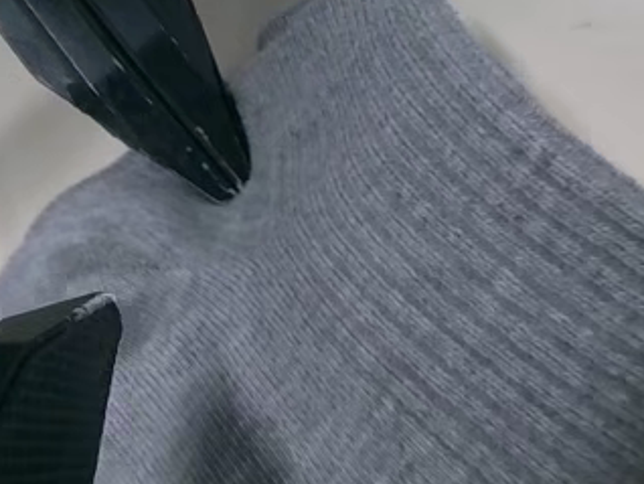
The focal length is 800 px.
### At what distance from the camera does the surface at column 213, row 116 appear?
135 millimeters

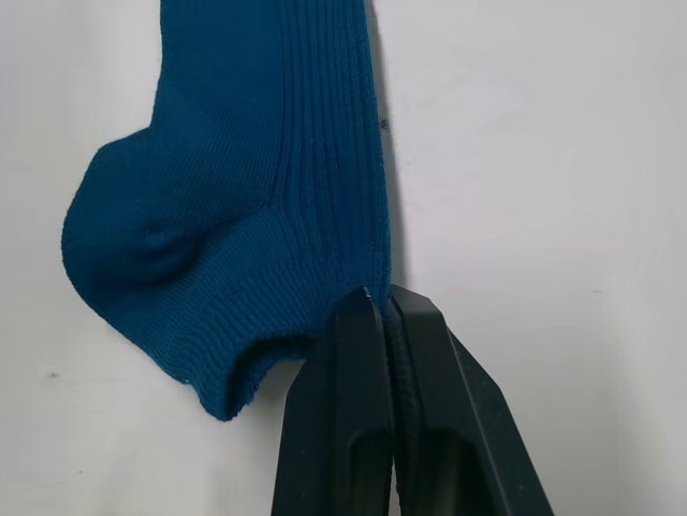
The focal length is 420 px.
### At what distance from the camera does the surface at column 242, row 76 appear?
126 millimeters

